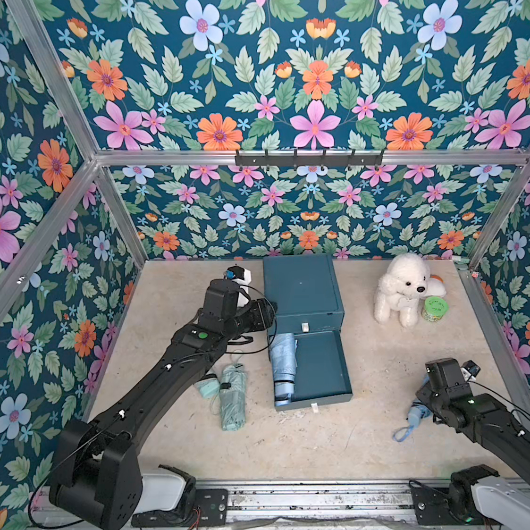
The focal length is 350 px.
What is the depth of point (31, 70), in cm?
74.8
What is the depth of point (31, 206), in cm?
75.5
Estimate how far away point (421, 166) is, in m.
0.996
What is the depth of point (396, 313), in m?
1.056
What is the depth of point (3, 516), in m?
0.681
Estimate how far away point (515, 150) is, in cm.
94.4
